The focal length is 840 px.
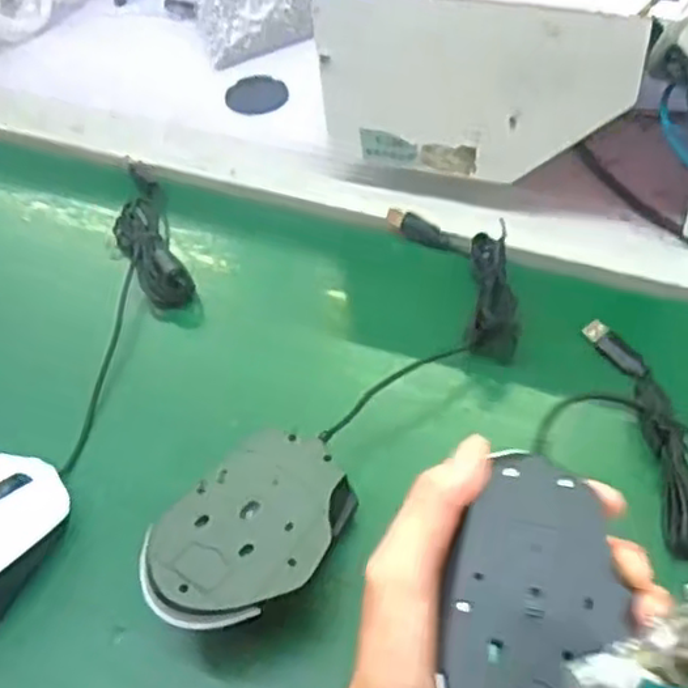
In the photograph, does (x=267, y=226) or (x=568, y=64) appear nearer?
(x=568, y=64)

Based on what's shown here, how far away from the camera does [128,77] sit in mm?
727

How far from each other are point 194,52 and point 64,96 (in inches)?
4.59

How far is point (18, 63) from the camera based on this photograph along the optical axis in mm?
750

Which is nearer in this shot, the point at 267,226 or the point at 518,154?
the point at 518,154

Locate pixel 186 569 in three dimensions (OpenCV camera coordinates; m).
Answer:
(-0.069, 0.099, 0.364)

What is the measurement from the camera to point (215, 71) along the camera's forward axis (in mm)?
724

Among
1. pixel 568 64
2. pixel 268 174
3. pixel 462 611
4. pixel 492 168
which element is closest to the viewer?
pixel 462 611

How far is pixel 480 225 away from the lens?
1.832 feet

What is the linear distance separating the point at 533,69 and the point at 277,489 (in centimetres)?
28.7

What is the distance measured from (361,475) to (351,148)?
0.246 meters

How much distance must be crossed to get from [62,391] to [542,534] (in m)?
0.430

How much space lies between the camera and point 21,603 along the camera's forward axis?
16.09 inches

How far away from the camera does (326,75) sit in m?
0.546

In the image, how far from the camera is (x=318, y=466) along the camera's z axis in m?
0.415

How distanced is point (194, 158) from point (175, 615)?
389mm

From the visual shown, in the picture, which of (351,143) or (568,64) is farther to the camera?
(351,143)

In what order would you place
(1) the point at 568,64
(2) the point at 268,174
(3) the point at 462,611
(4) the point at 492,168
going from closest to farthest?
1. (3) the point at 462,611
2. (1) the point at 568,64
3. (4) the point at 492,168
4. (2) the point at 268,174

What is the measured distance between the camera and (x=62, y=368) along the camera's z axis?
64.2cm

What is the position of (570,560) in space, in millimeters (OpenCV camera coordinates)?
(83, 79, 302)

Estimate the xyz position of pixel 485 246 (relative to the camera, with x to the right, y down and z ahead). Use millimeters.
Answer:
(91, -62, 534)

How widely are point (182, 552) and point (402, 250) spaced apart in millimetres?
269

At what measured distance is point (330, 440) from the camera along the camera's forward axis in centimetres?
43.4
